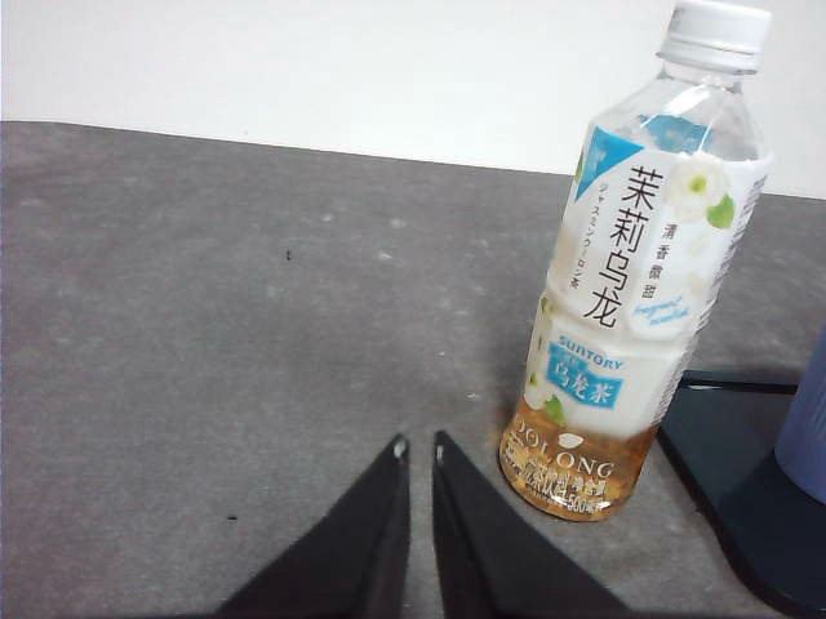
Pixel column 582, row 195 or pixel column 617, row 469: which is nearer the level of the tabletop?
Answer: Pixel column 617, row 469.
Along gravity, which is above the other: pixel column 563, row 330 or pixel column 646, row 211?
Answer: Pixel column 646, row 211.
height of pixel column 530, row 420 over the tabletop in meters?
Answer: Approx. 0.048 m.
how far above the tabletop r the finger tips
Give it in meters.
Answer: Approx. 0.126 m.
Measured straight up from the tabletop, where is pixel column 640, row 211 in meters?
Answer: Approx. 0.153 m.
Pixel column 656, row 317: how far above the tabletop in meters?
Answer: Approx. 0.119 m.
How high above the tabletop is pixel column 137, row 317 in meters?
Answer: Approx. 0.000 m.
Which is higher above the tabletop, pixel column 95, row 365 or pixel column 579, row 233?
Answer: Pixel column 579, row 233.
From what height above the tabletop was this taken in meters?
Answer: Approx. 0.214 m.
